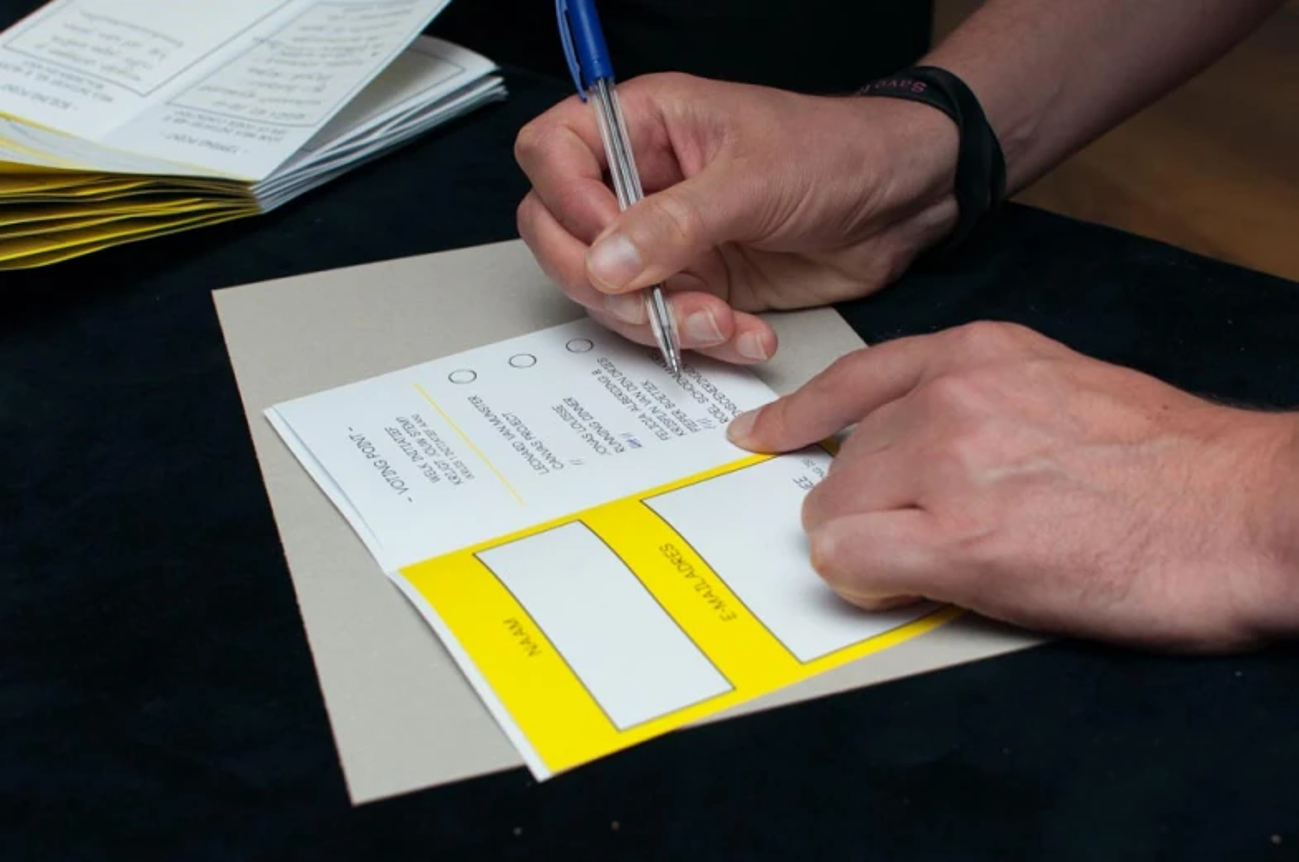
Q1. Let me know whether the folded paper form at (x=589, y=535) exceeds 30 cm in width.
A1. no

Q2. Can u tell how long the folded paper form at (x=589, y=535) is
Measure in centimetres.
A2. My estimate is 20.4 cm.

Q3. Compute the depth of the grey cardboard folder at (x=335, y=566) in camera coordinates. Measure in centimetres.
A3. It's roughly 65.7 cm from the lens.

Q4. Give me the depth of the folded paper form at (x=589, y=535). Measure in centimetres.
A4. Roughly 66.2 cm.

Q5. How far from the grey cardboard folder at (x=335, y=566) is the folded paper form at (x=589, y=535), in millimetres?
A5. approx 79 mm

